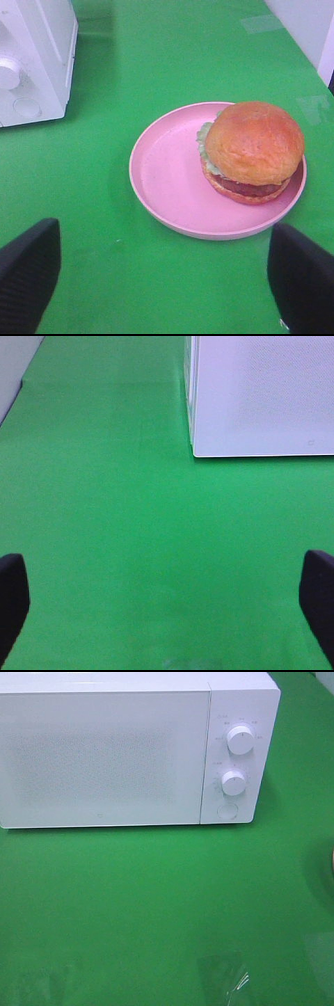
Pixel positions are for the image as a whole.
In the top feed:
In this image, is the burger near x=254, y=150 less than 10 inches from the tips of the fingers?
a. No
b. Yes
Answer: b. Yes
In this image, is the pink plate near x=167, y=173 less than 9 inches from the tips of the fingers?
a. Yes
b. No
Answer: b. No
